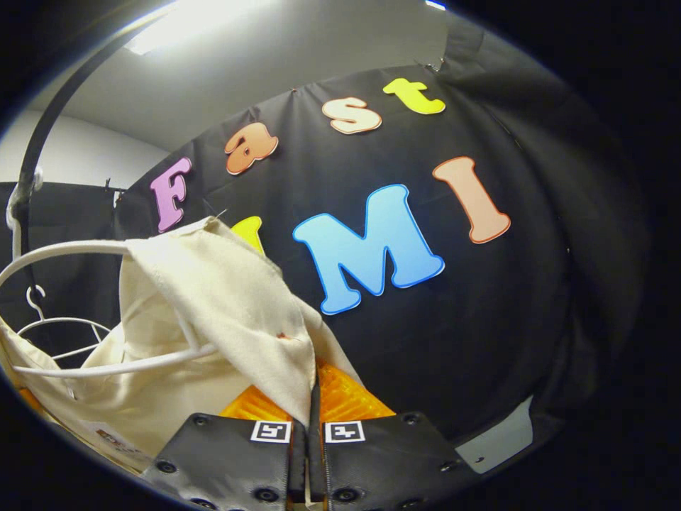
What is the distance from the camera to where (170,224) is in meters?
0.69

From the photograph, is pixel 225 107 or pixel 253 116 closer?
pixel 253 116

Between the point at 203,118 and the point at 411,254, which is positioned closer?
the point at 411,254

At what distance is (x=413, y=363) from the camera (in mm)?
565

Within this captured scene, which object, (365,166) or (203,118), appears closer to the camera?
(365,166)

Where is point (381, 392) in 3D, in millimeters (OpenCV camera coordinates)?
(142, 464, 564)

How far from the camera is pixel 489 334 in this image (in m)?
0.55

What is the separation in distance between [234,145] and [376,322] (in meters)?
0.85

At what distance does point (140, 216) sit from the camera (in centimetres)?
69.1

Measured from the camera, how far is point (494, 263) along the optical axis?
0.56 m

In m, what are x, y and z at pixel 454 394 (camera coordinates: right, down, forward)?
(0.411, 0.514, 0.554)

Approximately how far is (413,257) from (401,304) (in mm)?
146

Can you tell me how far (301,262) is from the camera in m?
0.63

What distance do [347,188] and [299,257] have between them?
26.5 cm

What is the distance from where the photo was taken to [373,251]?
1.976 ft

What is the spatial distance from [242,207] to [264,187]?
0.11m

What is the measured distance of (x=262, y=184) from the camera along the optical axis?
2.188ft

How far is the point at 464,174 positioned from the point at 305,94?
0.69 metres

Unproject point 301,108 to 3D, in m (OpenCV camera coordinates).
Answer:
(-0.119, -0.632, 0.680)

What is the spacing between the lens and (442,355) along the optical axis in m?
0.56

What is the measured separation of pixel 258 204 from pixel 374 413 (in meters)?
0.70
